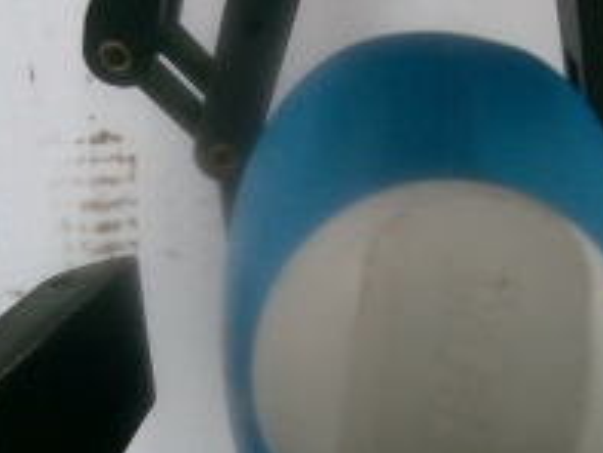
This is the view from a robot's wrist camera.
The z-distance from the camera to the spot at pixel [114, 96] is 0.349 m.
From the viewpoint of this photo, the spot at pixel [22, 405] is 0.085 m away.
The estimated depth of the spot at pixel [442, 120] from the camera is 0.071 m.
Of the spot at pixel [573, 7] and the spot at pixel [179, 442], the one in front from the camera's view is the spot at pixel [573, 7].
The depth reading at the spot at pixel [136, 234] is 0.354 m.
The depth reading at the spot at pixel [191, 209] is 0.350 m.
